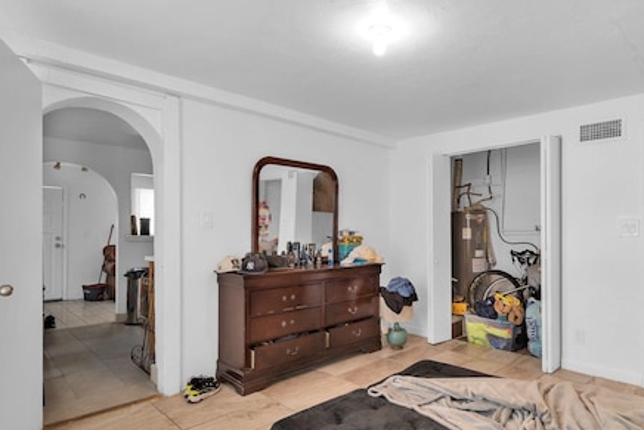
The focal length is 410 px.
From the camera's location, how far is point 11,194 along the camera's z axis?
7.45ft

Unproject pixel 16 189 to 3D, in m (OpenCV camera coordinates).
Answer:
(-1.56, -0.12, 2.34)

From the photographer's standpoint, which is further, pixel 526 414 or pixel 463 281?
pixel 463 281

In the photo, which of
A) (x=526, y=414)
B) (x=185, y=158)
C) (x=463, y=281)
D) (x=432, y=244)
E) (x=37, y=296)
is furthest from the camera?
(x=463, y=281)

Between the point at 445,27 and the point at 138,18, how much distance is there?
1635mm

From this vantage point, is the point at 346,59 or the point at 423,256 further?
the point at 423,256

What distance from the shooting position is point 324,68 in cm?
288

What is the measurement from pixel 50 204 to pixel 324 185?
18.8 ft

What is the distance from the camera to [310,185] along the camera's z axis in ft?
13.7

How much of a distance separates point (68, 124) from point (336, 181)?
302 cm

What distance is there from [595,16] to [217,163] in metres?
2.78

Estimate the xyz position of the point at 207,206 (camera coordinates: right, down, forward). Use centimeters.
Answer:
(-90, -6, 345)

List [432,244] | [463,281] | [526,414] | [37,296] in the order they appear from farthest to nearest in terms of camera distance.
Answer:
[463,281]
[432,244]
[37,296]
[526,414]

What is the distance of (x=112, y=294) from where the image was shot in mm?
7537

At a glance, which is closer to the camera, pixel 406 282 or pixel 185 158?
pixel 185 158

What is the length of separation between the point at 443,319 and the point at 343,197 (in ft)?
5.80

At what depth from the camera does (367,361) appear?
149 inches

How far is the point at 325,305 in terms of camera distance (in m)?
3.70

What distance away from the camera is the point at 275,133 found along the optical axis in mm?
3900

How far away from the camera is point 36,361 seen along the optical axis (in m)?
2.57

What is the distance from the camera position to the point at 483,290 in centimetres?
499

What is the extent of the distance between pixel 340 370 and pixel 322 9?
9.22 feet

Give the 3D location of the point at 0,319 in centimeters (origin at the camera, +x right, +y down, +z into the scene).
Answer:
(-151, 51, 212)
